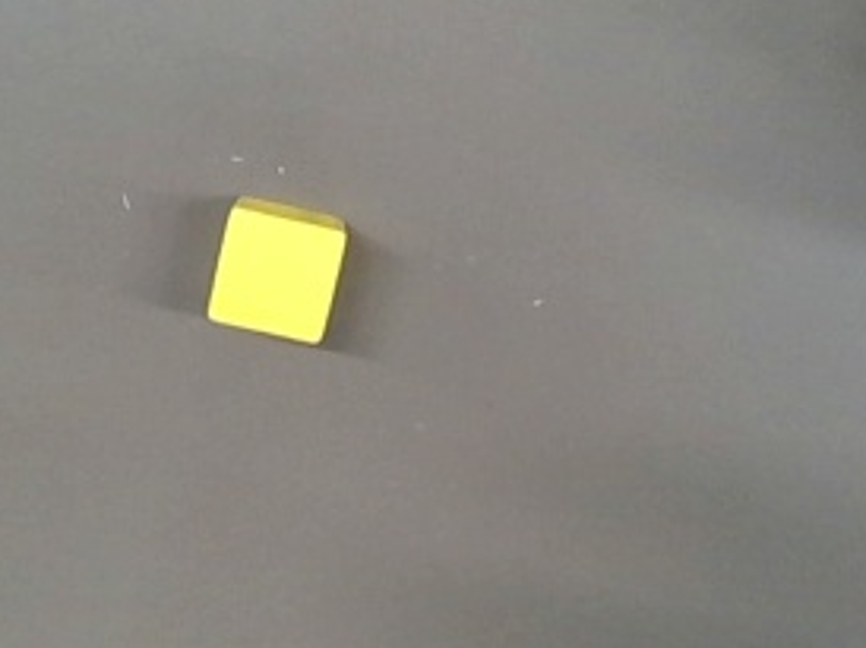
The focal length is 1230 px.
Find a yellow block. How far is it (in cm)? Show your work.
Position in the image: (282, 251)
Edges: (264, 330), (292, 207)
Size in the image = √((292 - 264)² + (330 - 207)²) = 126 px
Real size ≈ 5.3 cm
Distance = focal length · real size / size in the image = 1230 · 5.3 / 126 = 51.7 cm
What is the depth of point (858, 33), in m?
0.536
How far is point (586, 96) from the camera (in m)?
0.545
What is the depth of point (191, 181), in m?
0.557
